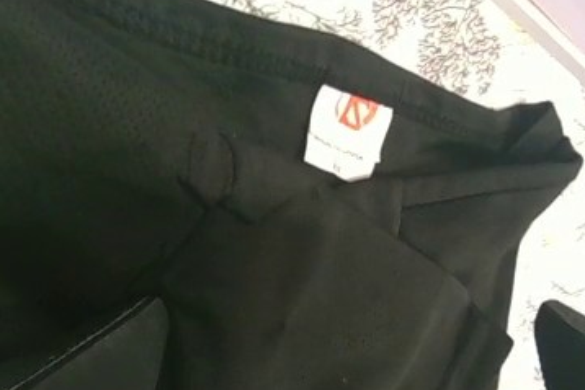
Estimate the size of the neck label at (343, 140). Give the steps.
Real span ≈ 2.3 cm
Opposite edges: (333, 174), (358, 97)
Span in pixels = sqrt((358 - 333)^2 + (174 - 97)^2) = 81 px
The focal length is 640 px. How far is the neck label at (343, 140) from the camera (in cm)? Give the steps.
Distance = focal length * real span / span in pixels = 640 * 2.3 / 81 = 18.2 cm
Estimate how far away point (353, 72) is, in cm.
18.0
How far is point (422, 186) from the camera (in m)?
0.206
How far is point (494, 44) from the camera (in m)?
0.232
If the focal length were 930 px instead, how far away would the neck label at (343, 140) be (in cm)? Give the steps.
Distance = focal length * real span / span in pixels = 930 * 2.3 / 81 = 26.4 cm
